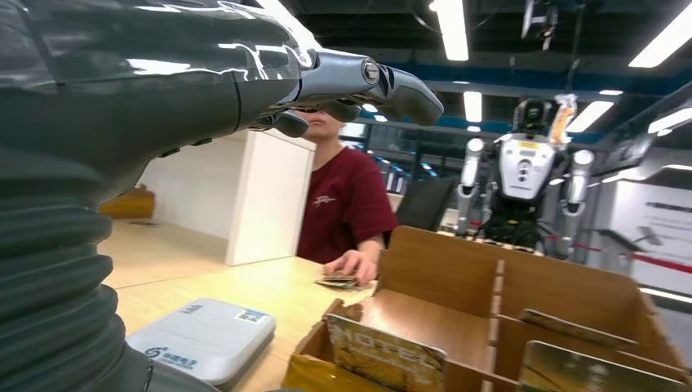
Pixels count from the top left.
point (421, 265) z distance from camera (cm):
30.6
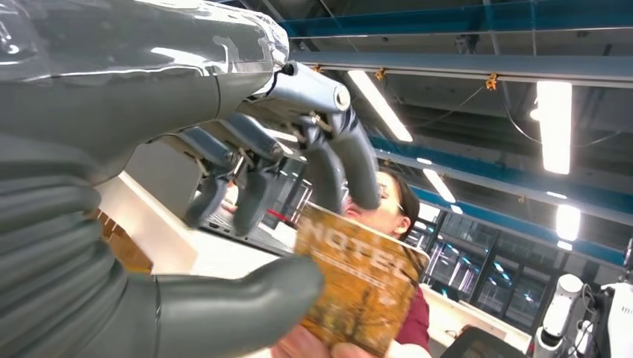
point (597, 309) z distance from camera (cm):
144.3
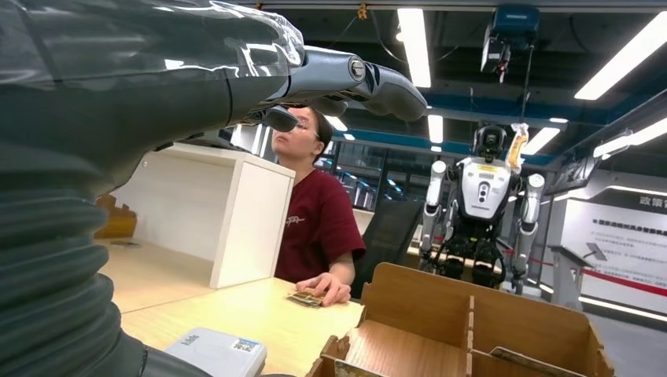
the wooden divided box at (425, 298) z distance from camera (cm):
32.2
